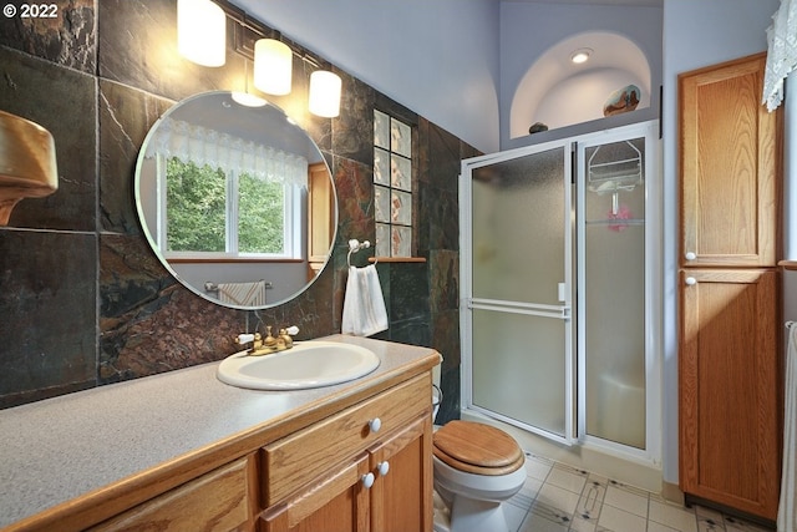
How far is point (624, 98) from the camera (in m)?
2.50
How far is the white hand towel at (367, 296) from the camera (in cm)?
151.3
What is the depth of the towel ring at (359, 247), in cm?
154.2
